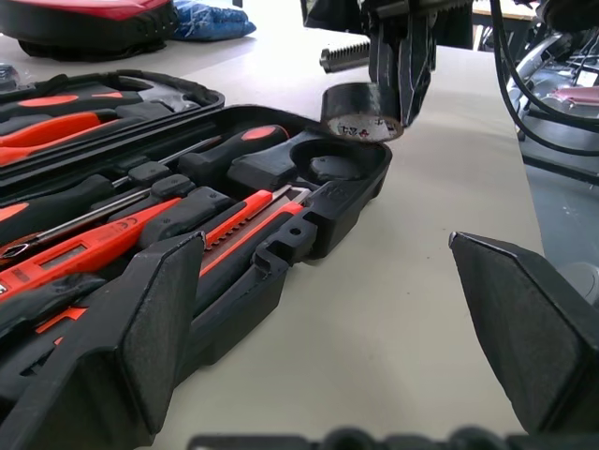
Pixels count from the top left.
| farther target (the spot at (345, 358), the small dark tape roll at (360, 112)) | The small dark tape roll at (360, 112) |
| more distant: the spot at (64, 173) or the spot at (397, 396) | The spot at (64, 173) |
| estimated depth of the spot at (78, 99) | 27cm |
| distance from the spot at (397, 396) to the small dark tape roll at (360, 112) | 14cm |
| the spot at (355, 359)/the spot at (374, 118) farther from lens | The spot at (374, 118) |
